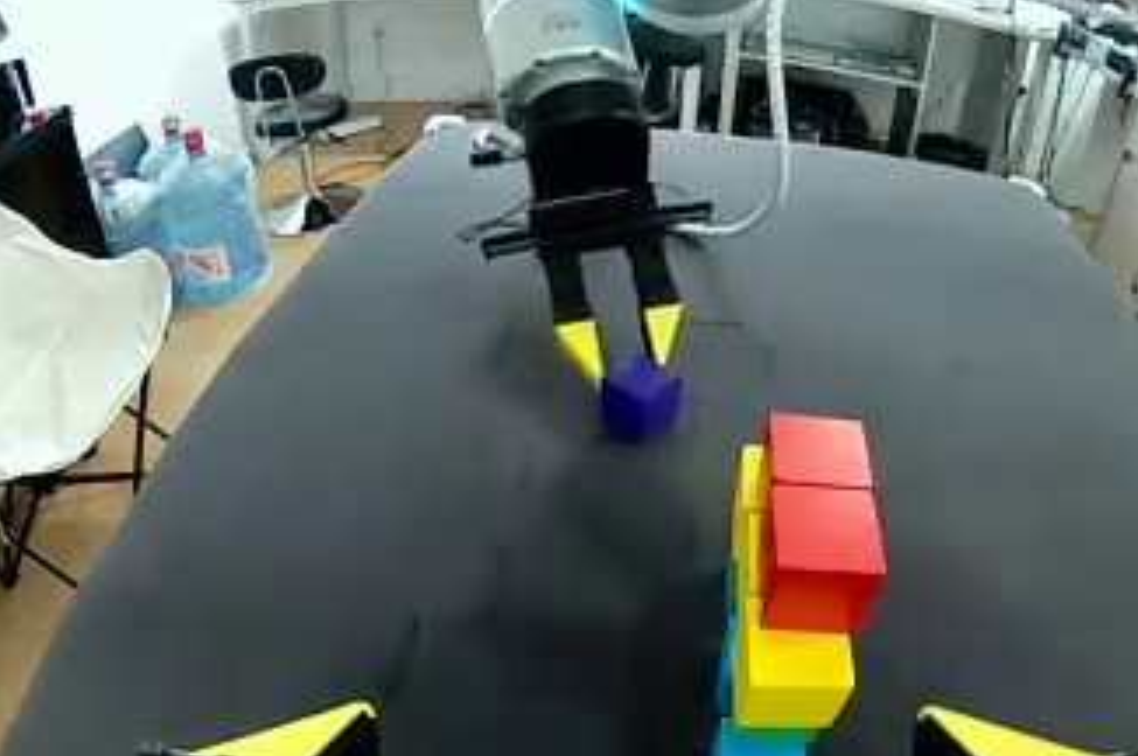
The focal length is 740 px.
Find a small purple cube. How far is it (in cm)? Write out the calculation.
Pixel: (635, 390)
Opposite edges: (626, 438), (653, 358)
Span in the image = sqrt((653 - 626)^2 + (438 - 358)^2) = 84 px
True span: about 4.4 cm
Depth = focal length * true span / span in the image = 740 * 4.4 / 84 = 38.8 cm
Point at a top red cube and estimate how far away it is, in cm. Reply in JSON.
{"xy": [807, 449], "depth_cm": 22.3}
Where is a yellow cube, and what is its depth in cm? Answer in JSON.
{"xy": [793, 677], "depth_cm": 19.6}
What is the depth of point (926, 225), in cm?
61.8
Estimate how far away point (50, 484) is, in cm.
104.2
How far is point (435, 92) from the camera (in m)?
3.115
